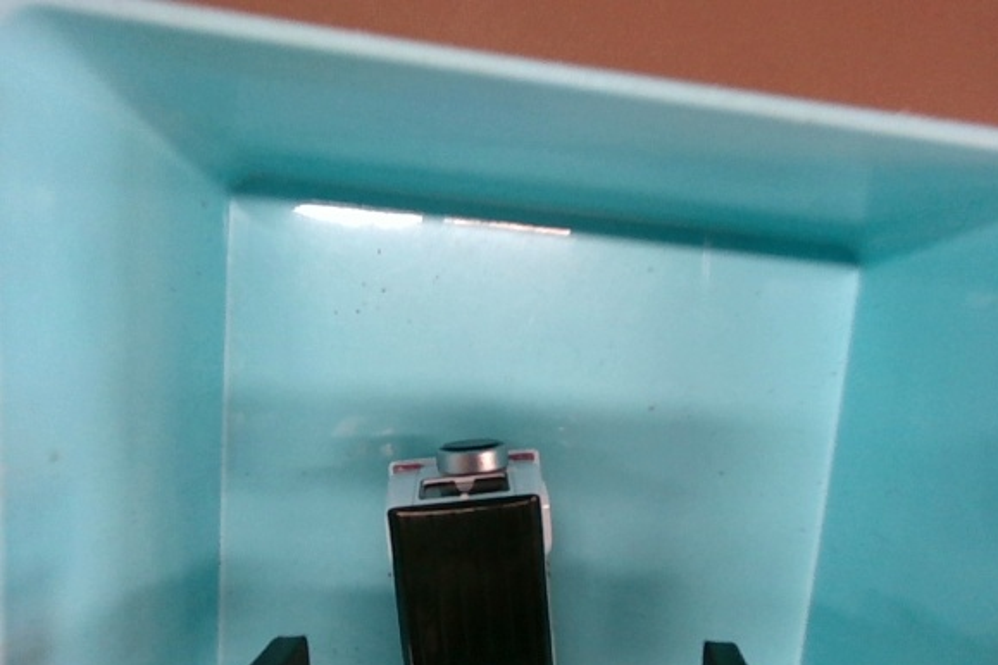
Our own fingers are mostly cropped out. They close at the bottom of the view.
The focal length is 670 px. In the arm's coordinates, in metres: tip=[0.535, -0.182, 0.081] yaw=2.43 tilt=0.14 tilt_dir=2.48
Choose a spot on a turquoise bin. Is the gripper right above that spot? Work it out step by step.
Turquoise bin: pixel (786, 335)
Going straight down, the gripper lands at: (504, 616)
Gap right in the image ~ 0.109 m
Gap up in the image ~ 0.079 m
Image right, in the arm's axes = (cos(yaw), sin(yaw)) = (cos(2.43), sin(2.43)) = (-0.757, 0.653)
Image up, in the arm's axes = (-sin(yaw), cos(yaw)) = (-0.653, -0.757)
Move = gap right * image right + gap up * image up = 0.109 * (-0.757, 0.653) + 0.079 * (-0.653, -0.757) = (-0.134, 0.011) m
Target = tip + move = (0.535, -0.182) + (-0.134, 0.011) = (0.401, -0.171) m
Length of the move = sqrt((-0.134)**2 + 0.011**2) = 0.134 m
Lined up (within 0.02 m)? 0.134 >= 0.02, so no
